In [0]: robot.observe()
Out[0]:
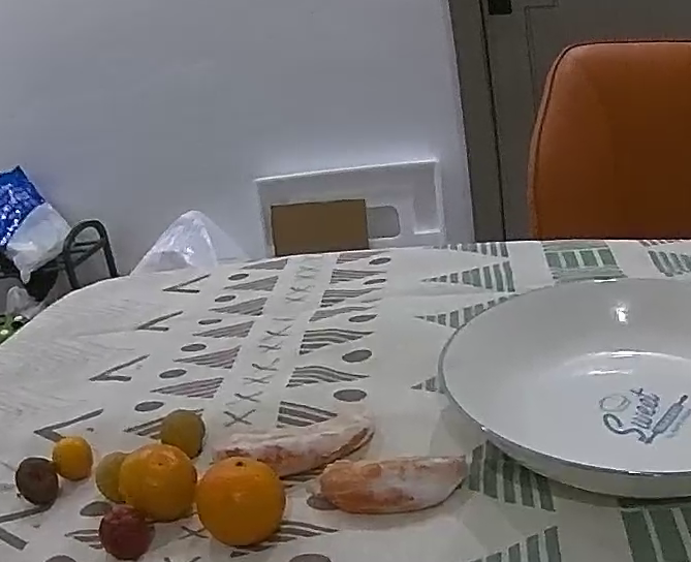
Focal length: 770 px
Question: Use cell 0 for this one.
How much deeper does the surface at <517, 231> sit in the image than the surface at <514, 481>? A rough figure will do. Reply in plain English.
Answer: The gap is 1540 millimetres.

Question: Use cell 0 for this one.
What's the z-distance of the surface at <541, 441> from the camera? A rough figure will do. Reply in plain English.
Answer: 375 millimetres, roughly.

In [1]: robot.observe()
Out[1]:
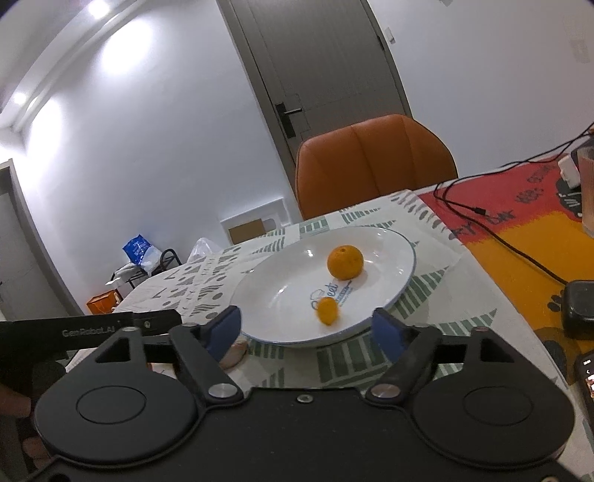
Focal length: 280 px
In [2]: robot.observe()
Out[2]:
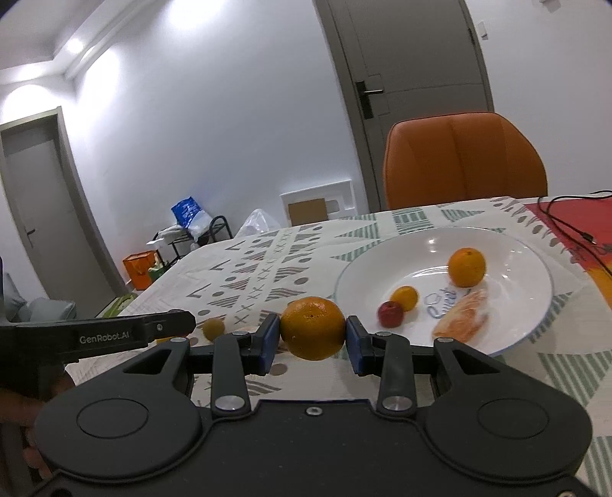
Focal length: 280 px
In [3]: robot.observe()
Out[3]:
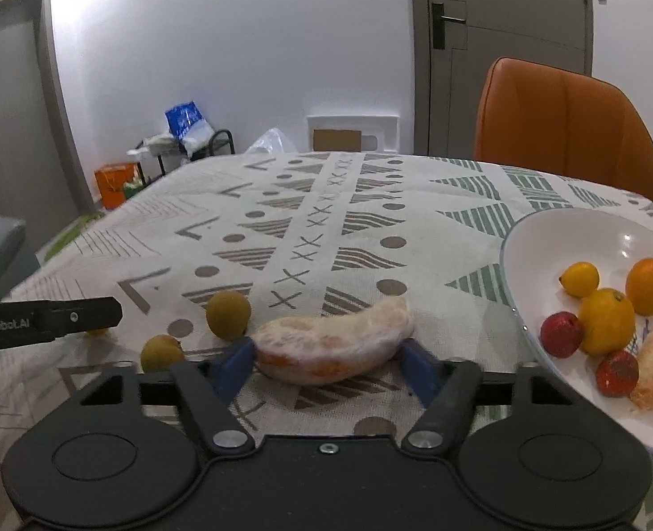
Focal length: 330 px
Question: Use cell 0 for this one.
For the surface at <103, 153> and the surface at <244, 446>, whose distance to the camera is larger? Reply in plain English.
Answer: That's the surface at <103, 153>.

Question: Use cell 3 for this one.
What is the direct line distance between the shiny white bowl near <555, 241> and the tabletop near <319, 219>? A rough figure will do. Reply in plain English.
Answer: 188 millimetres or so.

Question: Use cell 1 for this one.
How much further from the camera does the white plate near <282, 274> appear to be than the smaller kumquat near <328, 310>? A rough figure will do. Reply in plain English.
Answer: Something like 105 millimetres.

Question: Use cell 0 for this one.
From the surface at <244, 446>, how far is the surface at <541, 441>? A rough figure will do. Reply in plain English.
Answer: Just about 153 millimetres.

